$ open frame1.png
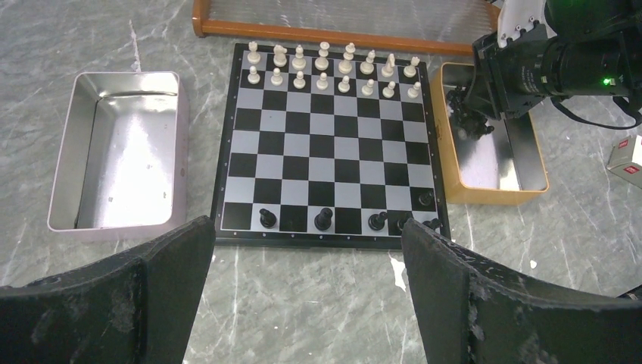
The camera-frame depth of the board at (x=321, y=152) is 41.0 cm.
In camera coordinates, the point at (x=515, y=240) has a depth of 41.5 cm.
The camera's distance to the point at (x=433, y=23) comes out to 54.5 cm.
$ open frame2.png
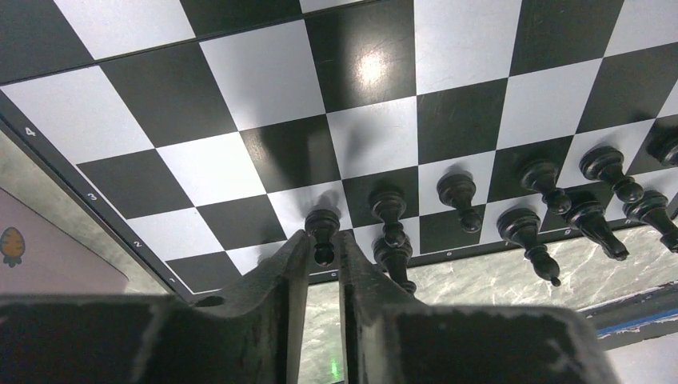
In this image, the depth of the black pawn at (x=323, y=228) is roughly 15.1 cm.
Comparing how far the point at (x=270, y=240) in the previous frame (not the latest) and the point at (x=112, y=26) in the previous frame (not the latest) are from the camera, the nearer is the point at (x=270, y=240) in the previous frame (not the latest).
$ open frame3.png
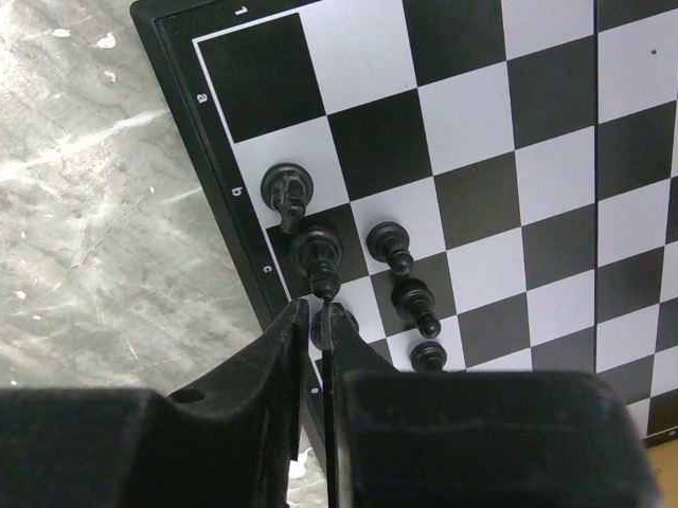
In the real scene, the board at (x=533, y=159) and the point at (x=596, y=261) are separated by 6.1 cm, point to point.
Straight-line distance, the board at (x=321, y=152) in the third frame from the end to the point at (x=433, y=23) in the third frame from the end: 32.6 cm.
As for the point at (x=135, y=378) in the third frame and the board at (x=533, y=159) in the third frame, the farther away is the point at (x=135, y=378) in the third frame.
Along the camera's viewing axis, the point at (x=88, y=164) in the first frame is 38.3 cm out.
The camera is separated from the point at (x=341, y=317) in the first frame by 35.6 cm.
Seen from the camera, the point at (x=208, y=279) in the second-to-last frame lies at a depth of 18.4 cm.
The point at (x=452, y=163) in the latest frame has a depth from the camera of 16.6 cm.
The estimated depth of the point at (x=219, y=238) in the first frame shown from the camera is 35.6 cm.
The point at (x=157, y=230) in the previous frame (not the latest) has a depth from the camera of 15.4 cm.
